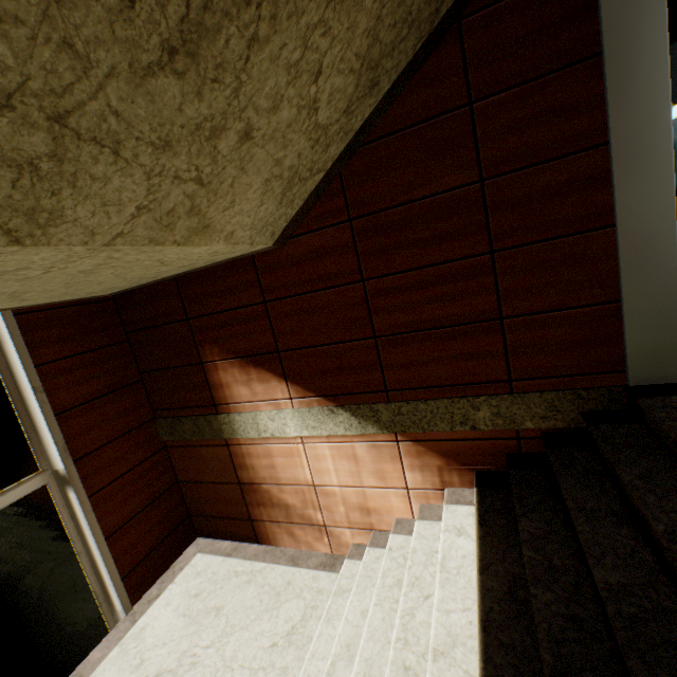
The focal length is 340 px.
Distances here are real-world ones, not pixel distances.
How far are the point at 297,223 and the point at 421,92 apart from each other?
130 cm

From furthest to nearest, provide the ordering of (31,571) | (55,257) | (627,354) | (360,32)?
1. (31,571)
2. (627,354)
3. (360,32)
4. (55,257)

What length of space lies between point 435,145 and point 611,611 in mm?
2735

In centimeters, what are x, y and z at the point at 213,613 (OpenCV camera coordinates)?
(-125, 274, 337)

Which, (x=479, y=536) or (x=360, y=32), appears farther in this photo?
(x=479, y=536)

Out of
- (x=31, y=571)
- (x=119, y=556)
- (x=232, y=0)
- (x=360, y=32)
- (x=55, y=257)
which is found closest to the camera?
(x=232, y=0)

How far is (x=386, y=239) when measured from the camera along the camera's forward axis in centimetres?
271

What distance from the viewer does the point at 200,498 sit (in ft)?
14.2

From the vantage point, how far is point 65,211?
4.15 ft

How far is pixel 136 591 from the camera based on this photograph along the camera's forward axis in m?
3.72

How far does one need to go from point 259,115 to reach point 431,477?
3030mm

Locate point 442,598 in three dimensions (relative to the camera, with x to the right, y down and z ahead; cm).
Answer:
(65, 161, 210)

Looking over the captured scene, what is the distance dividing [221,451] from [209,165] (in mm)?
3275

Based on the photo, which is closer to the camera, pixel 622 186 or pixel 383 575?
pixel 622 186

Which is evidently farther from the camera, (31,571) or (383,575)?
(31,571)

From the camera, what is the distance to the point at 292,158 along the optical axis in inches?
81.4

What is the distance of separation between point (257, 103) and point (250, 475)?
11.9 ft

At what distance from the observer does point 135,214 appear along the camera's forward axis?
152cm

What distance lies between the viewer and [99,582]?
3.54m

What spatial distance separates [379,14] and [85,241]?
68.6 inches

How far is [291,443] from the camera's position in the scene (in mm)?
3578

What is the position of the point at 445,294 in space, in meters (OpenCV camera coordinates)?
(0.84, -0.34, 2.66)

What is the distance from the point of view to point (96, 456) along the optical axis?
3.55 metres
